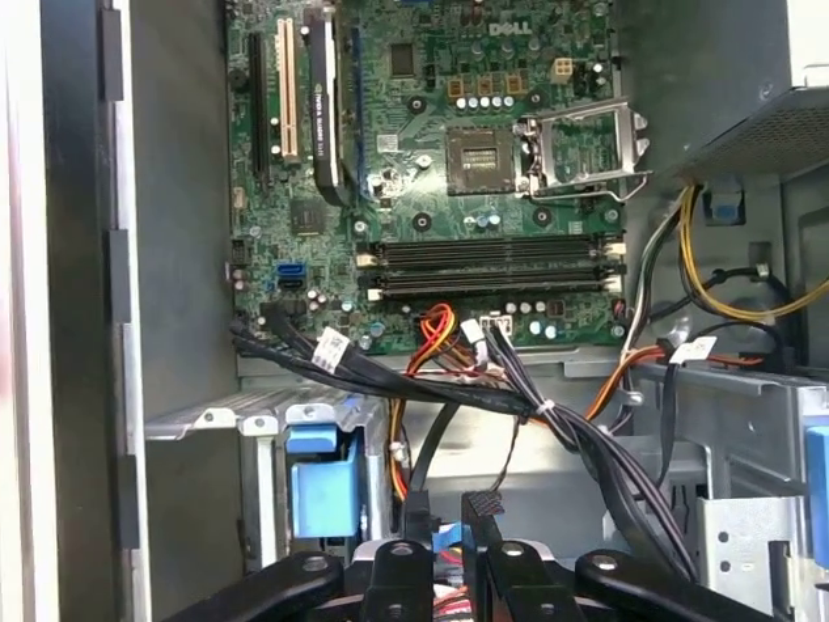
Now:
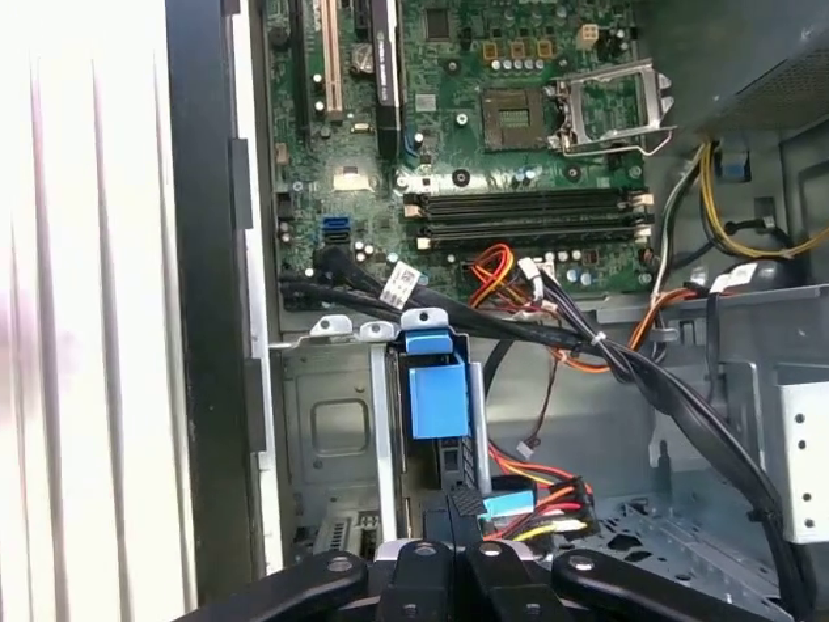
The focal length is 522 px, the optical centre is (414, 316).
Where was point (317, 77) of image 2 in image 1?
[274, 120]
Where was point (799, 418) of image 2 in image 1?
[723, 537]
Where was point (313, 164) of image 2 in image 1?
[271, 208]
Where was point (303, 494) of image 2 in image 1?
[257, 538]
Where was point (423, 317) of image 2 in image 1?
[308, 412]
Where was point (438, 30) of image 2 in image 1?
[402, 67]
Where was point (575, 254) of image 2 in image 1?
[539, 306]
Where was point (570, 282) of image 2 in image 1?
[533, 334]
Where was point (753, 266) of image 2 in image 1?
[712, 340]
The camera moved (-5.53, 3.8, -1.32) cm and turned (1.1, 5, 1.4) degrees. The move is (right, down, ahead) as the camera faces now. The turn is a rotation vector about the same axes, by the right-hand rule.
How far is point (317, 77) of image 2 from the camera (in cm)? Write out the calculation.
Match in image 1: (274, 120)
Lens distortion: small
Without the rotation = (274, 120) rotated by (-1.1, -5, -1.4) degrees = (220, 130)
Shift in x = 220 - 317 = -97 px
Pixels from centre = 220 - 414 = -194 px
Depth = (focal length × move right - pixels from centre × move ahead) / shift = (522 × (-5.53) - (-194) × (-1.32)) / (-97) = (-2886.66 - 256.08) / (-97) = -3142.74 / (-97) = 32.4 cm
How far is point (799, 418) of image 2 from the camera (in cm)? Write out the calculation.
Match in image 1: (723, 537)
Lens distortion: small
Without the rotation = (723, 537) rotated by (-1.1, -5, -1.4) degrees = (672, 532)
Shift in x = 672 - 799 = -127 px
Pixels from centre = 672 - 414 = 258 px
Depth = (focal length × move right - pixels from centre × move ahead) / shift = (522 × (-5.53) - 258 × (-1.32)) / (-127) = (-2886.66 - (-340.56)) / (-127) = -2546.1 / (-127) = 20.0 cm
